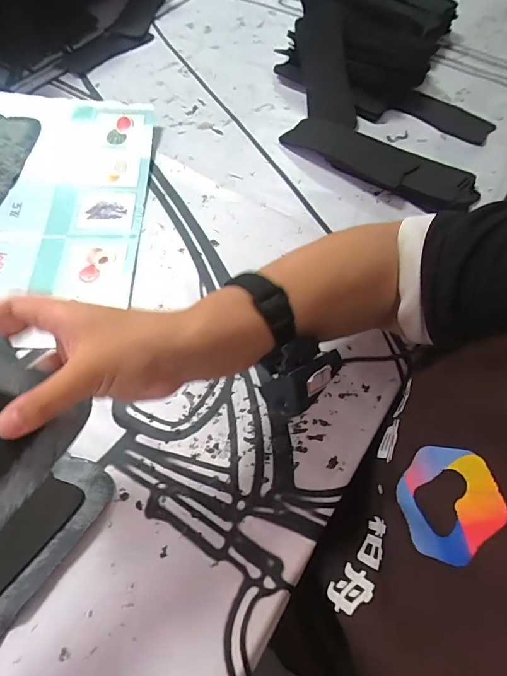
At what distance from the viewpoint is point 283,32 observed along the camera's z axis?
76.6 cm

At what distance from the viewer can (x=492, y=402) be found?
25.6cm

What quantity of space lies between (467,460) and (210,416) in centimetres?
21.6

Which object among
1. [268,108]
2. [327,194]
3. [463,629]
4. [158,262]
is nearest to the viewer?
[463,629]

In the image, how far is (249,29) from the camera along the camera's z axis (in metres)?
0.776

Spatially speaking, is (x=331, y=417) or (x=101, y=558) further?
(x=331, y=417)

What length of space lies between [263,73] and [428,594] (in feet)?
2.572

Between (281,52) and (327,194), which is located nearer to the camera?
(327,194)

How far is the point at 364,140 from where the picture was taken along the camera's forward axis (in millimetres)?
554

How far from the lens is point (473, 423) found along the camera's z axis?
26.4cm

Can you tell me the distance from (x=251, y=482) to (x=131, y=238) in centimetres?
32.1

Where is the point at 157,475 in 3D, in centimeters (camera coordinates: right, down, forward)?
(-8.5, 12.1, 34.3)

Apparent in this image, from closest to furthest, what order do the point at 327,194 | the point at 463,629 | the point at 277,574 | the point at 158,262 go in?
the point at 463,629 < the point at 277,574 < the point at 158,262 < the point at 327,194

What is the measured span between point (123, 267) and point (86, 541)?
286 millimetres

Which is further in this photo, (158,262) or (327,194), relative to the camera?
(327,194)

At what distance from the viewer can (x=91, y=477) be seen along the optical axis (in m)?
0.334

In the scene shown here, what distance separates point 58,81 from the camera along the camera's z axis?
658mm

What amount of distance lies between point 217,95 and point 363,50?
0.243 metres

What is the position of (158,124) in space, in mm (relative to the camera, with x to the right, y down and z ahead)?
(-147, -330, 602)

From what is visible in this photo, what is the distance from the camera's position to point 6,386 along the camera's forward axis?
22.6cm

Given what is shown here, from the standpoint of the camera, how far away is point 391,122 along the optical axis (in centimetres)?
60.4

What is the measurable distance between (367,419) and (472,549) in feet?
0.493

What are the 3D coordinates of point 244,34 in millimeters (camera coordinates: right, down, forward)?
(-18, -598, 768)
